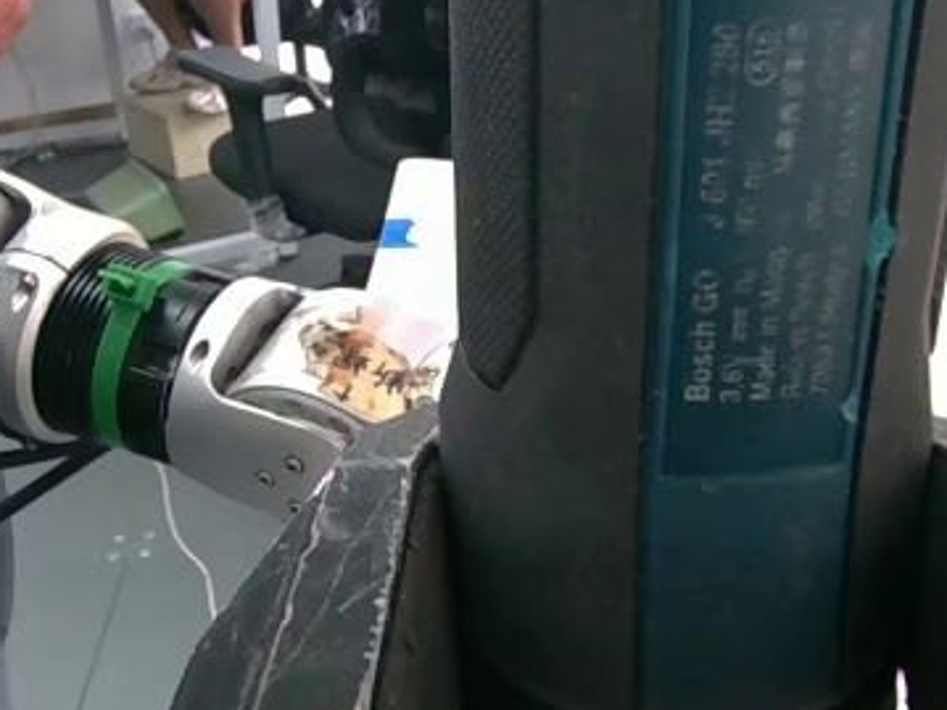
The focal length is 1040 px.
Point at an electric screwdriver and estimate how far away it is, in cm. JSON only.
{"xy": [710, 167], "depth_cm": 6.1}
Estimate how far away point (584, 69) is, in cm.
6.1
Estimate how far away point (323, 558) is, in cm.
6.7
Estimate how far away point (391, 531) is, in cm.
6.9
